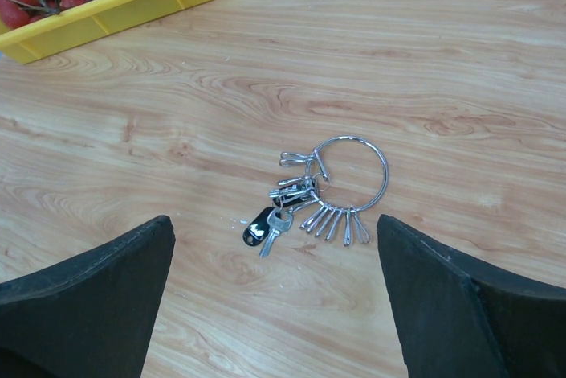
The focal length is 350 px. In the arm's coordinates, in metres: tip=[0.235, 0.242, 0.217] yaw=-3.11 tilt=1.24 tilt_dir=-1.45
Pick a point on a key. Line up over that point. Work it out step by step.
Key: pixel (279, 225)
Going straight down, the gripper lands at: (324, 272)
Offset right in the picture ≈ -0.044 m
Offset up in the picture ≈ 0.047 m
Picture right, in the arm's axes = (cos(yaw), sin(yaw)) = (cos(-3.11), sin(-3.11)) = (-1.000, -0.032)
Picture up, in the arm's axes = (-sin(yaw), cos(yaw)) = (0.032, -1.000)
Move = offset right * picture right + offset up * picture up = -0.044 * (-1.000, -0.032) + 0.047 * (0.032, -1.000) = (0.046, -0.046) m
New position = tip + move = (0.235, 0.242) + (0.046, -0.046) = (0.281, 0.196) m
Length of the move = sqrt(0.046^2 + (-0.046)^2) = 0.065 m
Lined up to begin with (within 0.02 m)? 0.065 >= 0.02, so no
